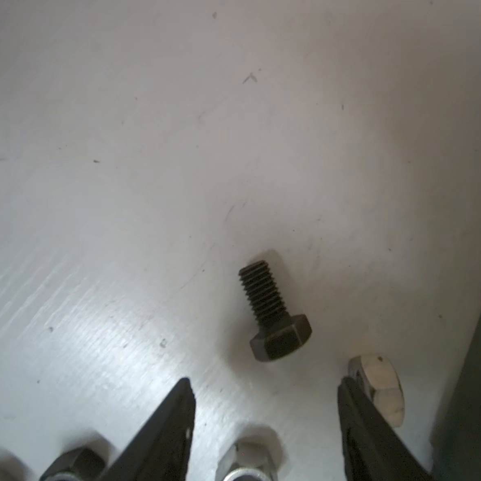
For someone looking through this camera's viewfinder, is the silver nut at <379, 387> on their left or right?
right
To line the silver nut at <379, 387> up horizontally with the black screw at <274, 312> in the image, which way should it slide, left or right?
left
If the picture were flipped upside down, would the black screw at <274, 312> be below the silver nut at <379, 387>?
yes
